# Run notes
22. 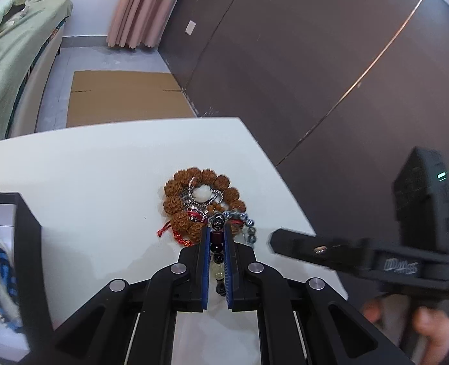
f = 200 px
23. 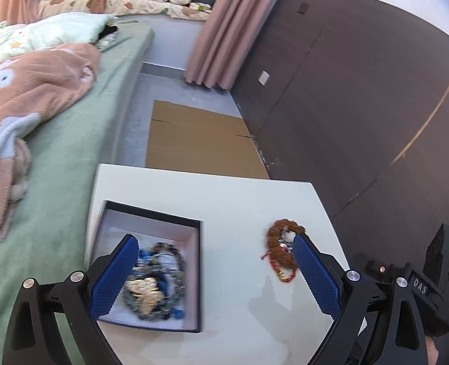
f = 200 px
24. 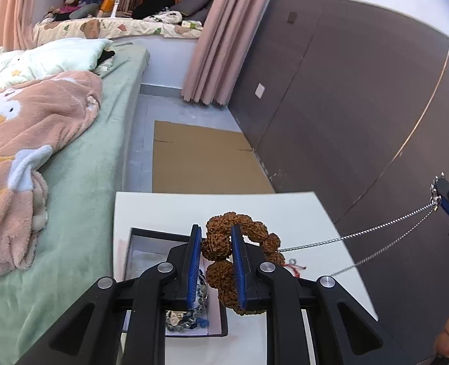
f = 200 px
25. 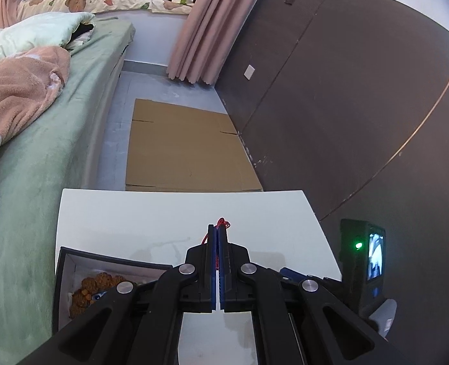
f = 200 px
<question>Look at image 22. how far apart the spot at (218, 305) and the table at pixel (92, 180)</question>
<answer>~17.2 centimeters</answer>
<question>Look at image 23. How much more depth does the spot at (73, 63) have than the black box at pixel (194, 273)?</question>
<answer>~12.3 centimeters</answer>
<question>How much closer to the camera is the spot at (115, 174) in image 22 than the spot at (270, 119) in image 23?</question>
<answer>99.1 centimeters</answer>
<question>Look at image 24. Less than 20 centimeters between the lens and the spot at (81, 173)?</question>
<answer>no</answer>
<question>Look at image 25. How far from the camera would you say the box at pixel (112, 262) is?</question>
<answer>~14.4 centimeters</answer>
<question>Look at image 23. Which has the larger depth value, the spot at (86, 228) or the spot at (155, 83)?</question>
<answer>the spot at (155, 83)</answer>
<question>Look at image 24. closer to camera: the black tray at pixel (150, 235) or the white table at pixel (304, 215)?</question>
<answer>the black tray</answer>
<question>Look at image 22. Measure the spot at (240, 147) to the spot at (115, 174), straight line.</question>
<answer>~18.8 centimeters</answer>
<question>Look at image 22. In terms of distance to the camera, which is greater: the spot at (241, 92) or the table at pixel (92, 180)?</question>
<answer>the spot at (241, 92)</answer>
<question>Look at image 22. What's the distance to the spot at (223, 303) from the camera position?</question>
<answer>~16.4 centimeters</answer>
